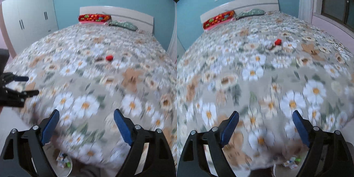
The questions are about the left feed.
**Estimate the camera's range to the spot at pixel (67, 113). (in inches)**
The spot at pixel (67, 113) sits 9.7 in from the camera.

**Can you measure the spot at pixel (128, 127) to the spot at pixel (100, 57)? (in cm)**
The estimated distance from the spot at pixel (100, 57) to the spot at pixel (128, 127) is 43.4 cm.

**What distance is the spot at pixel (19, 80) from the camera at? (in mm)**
The estimated depth of the spot at pixel (19, 80) from the camera is 201 mm.

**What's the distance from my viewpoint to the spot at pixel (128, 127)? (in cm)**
The spot at pixel (128, 127) is at a depth of 7.9 cm.

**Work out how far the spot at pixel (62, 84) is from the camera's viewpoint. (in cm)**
Seen from the camera, the spot at pixel (62, 84) lies at a depth of 32.9 cm.

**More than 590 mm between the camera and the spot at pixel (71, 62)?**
No

